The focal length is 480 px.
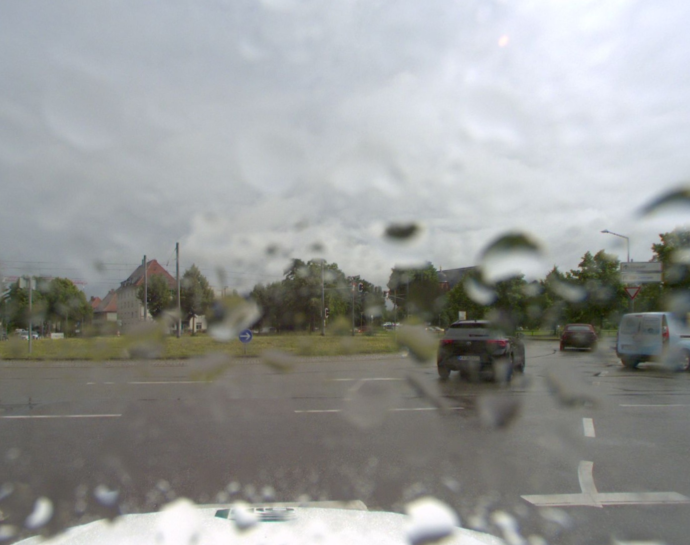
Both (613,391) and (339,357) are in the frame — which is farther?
(339,357)

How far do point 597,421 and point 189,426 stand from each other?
20.0ft

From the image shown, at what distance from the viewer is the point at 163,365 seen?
15542mm

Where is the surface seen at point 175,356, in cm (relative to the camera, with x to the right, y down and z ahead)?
(-653, 313, 1747)

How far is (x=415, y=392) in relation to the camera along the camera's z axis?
34.6 ft

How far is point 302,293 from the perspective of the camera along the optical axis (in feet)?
259

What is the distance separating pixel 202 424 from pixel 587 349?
26.5m

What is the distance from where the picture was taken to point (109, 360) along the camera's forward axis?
16.5 meters

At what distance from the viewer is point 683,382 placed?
13.5 meters

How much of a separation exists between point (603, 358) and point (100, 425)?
20442 mm

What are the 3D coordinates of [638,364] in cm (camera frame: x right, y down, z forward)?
(941, 311, 1812)

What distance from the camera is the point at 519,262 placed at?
65.3 meters

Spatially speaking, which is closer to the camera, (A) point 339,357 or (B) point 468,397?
(B) point 468,397

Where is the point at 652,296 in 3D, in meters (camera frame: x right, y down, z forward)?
(26.35, 2.45, 49.43)

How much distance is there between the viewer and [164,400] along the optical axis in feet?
28.8

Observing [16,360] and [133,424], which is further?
[16,360]

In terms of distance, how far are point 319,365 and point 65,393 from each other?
27.8 feet

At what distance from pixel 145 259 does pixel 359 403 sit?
44467 mm

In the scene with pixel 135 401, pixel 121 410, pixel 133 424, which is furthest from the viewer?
pixel 135 401

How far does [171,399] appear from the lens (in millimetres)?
8769

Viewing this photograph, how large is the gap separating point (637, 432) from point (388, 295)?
198 ft

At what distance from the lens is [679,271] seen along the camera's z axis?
152 feet

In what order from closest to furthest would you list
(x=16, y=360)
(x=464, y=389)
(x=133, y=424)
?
(x=133, y=424) → (x=464, y=389) → (x=16, y=360)
